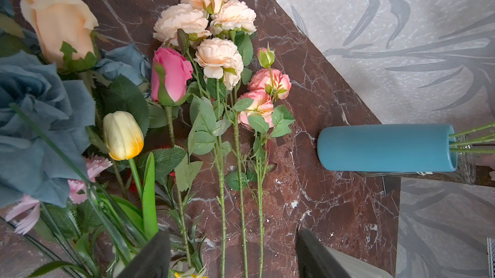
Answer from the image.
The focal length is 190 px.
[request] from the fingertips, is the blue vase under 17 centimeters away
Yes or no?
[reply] No.
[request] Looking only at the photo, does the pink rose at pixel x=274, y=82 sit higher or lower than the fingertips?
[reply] In the photo, the pink rose at pixel x=274, y=82 appears higher than the fingertips.
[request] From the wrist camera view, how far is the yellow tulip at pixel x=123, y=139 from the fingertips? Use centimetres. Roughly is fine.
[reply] The Euclidean distance from the gripper fingertips to the yellow tulip at pixel x=123, y=139 is 14 centimeters.
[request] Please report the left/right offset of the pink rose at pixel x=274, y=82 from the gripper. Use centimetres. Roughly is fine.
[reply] The TCP must translate sideways to align with the pink rose at pixel x=274, y=82, by 7 centimeters to the right.
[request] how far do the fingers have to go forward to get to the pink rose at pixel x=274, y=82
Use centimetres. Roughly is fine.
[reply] Depth-wise, along the approach, the pink rose at pixel x=274, y=82 lies in front of the fingers by 27 centimeters.
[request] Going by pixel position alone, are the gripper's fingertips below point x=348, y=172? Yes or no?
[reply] Yes.
